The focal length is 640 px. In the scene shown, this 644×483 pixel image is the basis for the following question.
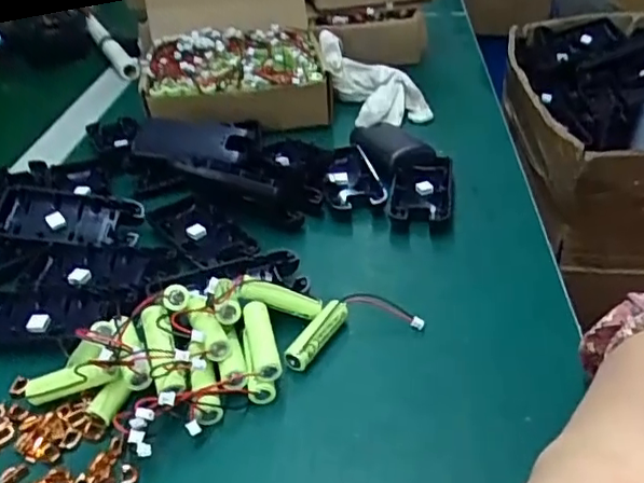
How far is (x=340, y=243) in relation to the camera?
456 millimetres

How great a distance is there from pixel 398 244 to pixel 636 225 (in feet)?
0.78

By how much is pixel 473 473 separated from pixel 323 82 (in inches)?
15.21

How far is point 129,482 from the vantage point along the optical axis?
309 millimetres

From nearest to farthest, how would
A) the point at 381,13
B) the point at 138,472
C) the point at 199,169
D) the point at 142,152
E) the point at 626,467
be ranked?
the point at 626,467
the point at 138,472
the point at 199,169
the point at 142,152
the point at 381,13

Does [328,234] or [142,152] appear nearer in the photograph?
[328,234]

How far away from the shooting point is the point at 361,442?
1.052 ft

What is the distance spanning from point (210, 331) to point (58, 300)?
0.413 feet

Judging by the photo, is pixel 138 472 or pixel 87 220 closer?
pixel 138 472

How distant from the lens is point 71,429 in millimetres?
335

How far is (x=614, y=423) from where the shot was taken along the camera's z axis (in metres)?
0.23

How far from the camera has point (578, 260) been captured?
577 mm

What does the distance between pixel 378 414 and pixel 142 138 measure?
0.34m

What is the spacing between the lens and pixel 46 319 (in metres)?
0.41

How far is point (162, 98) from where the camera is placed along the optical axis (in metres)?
0.59

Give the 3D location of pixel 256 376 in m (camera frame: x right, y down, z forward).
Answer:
(-0.034, 0.071, 0.337)

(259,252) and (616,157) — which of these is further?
(616,157)

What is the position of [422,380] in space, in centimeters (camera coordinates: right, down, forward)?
(5.6, 7.7, 35.4)

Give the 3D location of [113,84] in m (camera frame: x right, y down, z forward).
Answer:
(-0.242, -0.183, 0.757)

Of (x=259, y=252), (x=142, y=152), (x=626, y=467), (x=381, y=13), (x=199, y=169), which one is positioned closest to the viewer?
(x=626, y=467)

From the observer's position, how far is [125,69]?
0.77m

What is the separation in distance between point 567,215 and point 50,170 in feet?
1.47

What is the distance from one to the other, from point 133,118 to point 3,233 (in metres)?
0.23
